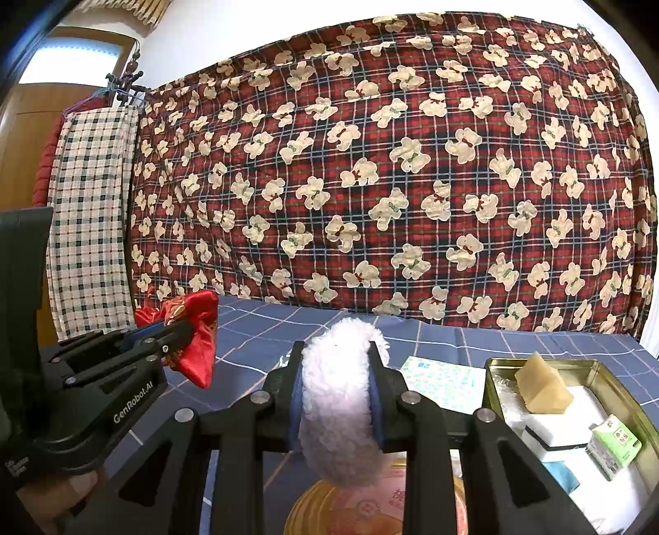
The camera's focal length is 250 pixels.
Measure the spot at (183, 312) to the spot at (243, 113), straight line. Answer in centimeters.
60.8 cm

Measure the spot at (372, 69) to the spot at (342, 337), straight line. Answer in centimeters.
57.9 cm

Measure the spot at (421, 242) to the spot at (372, 135), straight line. Answer in centimeters.
23.1 cm

Please report the distance between the lens and the spot at (197, 443). Answer in centimeters.
5.7 cm

At what distance from the camera does the spot at (243, 113) appear? Answer in centimeters.
52.9 cm

